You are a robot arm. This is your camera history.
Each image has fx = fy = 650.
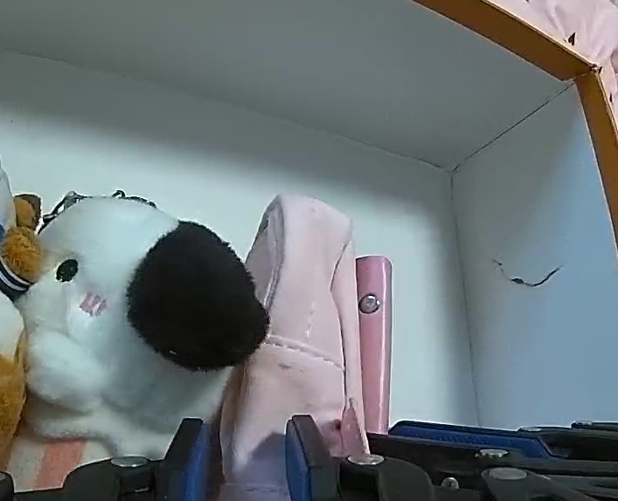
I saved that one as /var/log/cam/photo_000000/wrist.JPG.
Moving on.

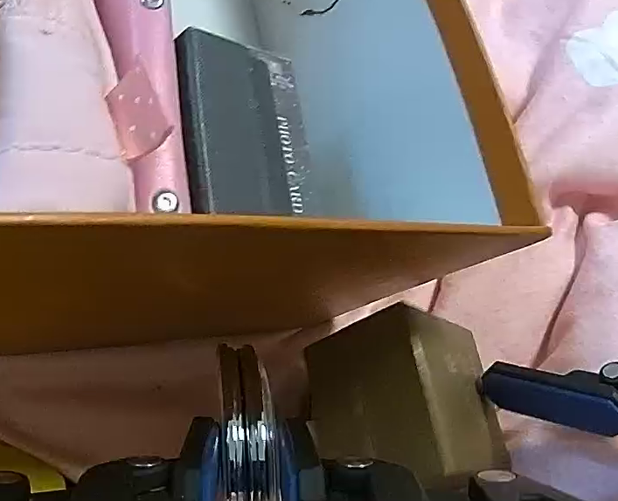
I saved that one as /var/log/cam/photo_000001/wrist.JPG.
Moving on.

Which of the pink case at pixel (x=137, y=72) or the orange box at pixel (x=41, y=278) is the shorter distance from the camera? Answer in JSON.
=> {"estimate": "orange box"}
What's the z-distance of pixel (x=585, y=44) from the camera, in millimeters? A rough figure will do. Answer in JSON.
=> {"estimate_mm": 364}
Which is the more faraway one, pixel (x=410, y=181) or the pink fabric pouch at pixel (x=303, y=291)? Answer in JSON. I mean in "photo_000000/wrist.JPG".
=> {"estimate": "pixel (x=410, y=181)"}
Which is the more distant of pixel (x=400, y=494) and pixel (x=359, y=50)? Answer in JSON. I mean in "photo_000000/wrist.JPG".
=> {"estimate": "pixel (x=359, y=50)"}
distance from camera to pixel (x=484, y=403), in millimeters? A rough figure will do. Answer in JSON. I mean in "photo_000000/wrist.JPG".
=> {"estimate_mm": 317}
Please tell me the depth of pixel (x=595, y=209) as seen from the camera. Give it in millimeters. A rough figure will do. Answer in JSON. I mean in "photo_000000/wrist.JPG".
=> {"estimate_mm": 279}
